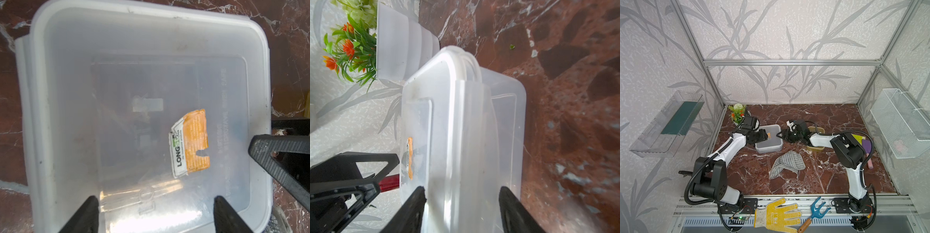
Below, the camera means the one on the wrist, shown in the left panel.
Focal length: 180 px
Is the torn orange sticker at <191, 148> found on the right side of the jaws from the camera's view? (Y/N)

Y

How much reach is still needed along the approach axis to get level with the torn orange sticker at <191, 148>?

5.2 centimeters in the pointing direction.

